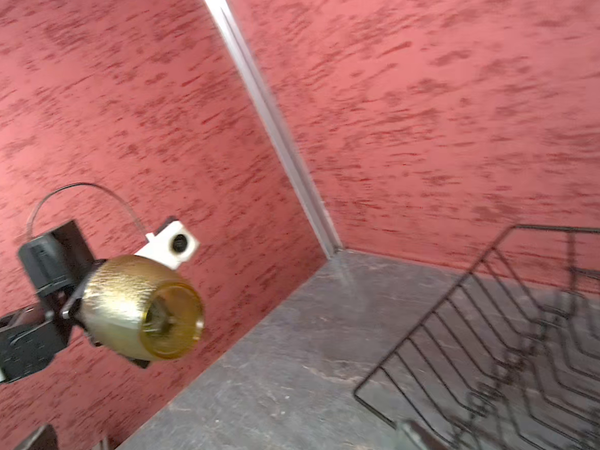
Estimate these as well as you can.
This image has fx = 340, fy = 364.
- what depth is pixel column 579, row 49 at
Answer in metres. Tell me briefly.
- The depth of pixel column 579, row 49 is 0.441 metres.
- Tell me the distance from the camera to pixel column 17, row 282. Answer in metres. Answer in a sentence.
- Pixel column 17, row 282 has a depth from the camera of 0.578 metres.
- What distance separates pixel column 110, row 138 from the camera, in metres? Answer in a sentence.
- Relative to the camera, pixel column 110, row 138 sits at a depth of 0.672 metres.
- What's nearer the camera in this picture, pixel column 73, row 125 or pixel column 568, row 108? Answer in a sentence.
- Measured from the camera, the closer of pixel column 73, row 125 and pixel column 568, row 108 is pixel column 568, row 108.
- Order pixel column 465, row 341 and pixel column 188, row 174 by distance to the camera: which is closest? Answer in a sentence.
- The nearer to the camera, of pixel column 465, row 341 and pixel column 188, row 174, is pixel column 465, row 341.
